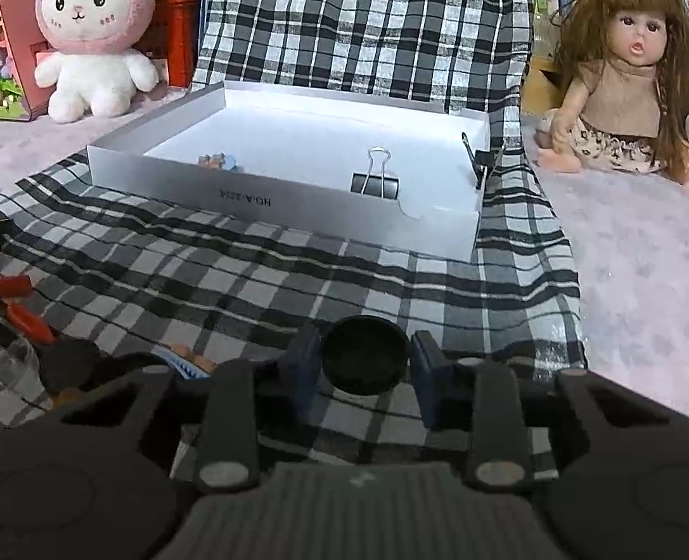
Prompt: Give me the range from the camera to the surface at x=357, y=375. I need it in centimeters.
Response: 15.2 centimeters

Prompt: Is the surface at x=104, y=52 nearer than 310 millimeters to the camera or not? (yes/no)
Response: no

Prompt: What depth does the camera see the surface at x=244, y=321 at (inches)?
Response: 9.0 inches

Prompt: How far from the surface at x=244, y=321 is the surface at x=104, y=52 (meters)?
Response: 0.470 meters

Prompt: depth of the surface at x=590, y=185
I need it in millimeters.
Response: 391 millimeters

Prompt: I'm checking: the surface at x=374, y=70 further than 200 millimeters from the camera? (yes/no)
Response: yes

